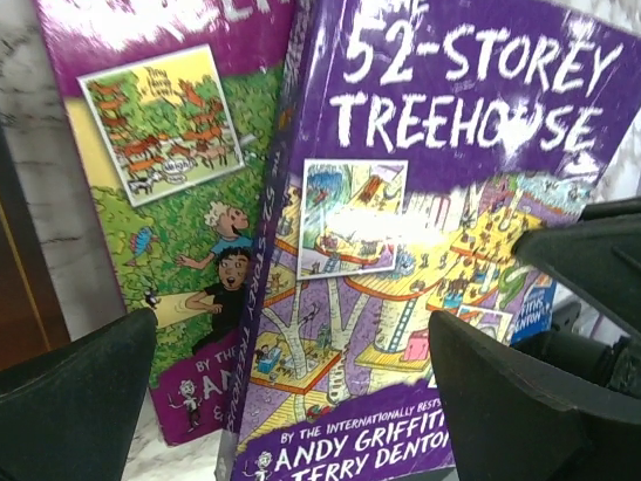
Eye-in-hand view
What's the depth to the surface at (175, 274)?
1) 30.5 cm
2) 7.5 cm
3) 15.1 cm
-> 3
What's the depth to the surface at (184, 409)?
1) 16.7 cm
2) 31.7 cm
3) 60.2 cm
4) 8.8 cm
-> 1
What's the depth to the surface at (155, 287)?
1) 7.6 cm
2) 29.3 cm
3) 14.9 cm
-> 3
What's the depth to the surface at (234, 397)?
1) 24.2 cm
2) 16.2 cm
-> 2
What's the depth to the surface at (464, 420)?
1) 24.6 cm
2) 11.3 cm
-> 2
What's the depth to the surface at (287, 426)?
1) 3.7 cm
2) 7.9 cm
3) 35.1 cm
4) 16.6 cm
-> 4
